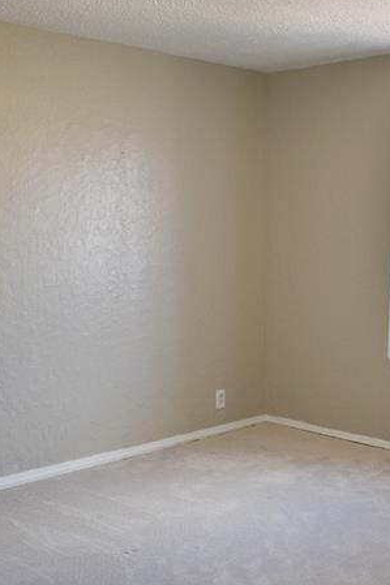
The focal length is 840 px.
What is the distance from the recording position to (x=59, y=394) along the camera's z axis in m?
4.64

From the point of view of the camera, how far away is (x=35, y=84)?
4.47 meters

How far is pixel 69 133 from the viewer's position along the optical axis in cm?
463

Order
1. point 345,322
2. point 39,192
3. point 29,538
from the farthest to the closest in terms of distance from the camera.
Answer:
point 345,322
point 39,192
point 29,538

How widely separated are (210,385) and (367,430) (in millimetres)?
1052

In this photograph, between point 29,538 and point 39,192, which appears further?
point 39,192

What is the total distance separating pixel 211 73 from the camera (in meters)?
5.38

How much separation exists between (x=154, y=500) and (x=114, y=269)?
1405 mm

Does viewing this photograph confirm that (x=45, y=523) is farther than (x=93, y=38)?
No

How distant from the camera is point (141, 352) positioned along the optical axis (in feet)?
16.6

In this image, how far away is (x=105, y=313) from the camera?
4.85 m

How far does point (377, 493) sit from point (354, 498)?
15 cm

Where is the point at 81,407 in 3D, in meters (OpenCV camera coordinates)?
(-0.64, 0.65, 4.74)

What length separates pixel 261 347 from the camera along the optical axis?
579 centimetres

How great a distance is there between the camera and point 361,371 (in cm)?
522

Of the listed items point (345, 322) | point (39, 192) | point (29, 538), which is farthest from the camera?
point (345, 322)

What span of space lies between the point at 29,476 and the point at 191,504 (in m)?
0.95

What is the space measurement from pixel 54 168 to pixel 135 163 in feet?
1.86

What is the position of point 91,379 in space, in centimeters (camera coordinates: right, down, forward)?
(-59, 50, 480)

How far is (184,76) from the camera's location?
521 cm

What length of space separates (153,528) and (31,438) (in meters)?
1.04

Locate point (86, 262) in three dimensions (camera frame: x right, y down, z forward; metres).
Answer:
(-0.60, -0.16, 4.74)

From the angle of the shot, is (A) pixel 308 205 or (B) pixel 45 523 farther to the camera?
(A) pixel 308 205
